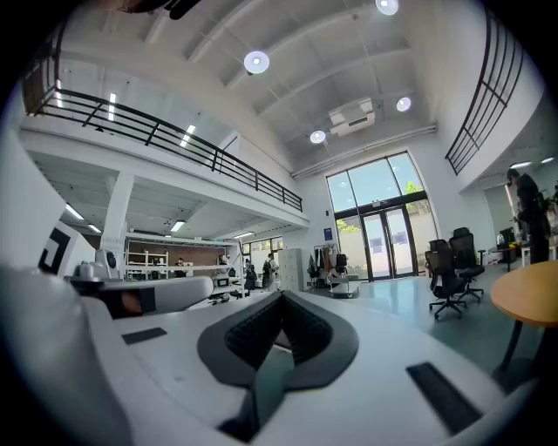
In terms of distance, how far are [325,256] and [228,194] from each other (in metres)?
3.66

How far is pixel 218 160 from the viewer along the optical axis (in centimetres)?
298.8

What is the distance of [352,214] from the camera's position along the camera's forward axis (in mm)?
4747

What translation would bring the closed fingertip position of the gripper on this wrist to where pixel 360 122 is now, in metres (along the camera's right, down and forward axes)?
(2.375, -3.131, 2.907)

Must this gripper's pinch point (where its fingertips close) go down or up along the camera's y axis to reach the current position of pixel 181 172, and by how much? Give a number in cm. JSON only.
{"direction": "up", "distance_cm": 94.8}

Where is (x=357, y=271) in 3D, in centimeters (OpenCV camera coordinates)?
(280.3, 175.6, 436.4)

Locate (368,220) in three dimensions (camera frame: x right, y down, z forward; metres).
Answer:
(3.238, -0.133, 4.406)

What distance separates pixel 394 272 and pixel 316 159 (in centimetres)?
548.3

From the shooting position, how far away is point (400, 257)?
139.40 inches

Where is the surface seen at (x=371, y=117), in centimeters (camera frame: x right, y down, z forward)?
(303.3, -362.2, 316.4)

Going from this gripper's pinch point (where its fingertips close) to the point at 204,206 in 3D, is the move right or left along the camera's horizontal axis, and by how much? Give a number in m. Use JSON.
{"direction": "left", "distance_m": 1.721}

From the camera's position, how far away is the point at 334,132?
13.207ft

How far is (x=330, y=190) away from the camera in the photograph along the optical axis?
17.825 ft

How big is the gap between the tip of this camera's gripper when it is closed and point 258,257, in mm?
7176

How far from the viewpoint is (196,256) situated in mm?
6215

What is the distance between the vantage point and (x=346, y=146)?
181.96 inches

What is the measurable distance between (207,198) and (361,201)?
5.08 metres

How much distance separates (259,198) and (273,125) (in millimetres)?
3430

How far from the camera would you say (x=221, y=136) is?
432.8 cm

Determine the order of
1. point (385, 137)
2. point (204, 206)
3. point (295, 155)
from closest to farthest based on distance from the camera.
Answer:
point (204, 206) < point (385, 137) < point (295, 155)

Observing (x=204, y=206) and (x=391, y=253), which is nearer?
(x=204, y=206)

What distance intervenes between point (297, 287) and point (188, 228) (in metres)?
4.83

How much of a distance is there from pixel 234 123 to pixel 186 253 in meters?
6.32

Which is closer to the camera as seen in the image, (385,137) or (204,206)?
(204,206)

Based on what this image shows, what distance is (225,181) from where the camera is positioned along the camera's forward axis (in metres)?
2.50

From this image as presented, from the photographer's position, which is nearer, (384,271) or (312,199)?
(384,271)

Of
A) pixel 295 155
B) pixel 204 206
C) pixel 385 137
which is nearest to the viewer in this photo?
pixel 204 206
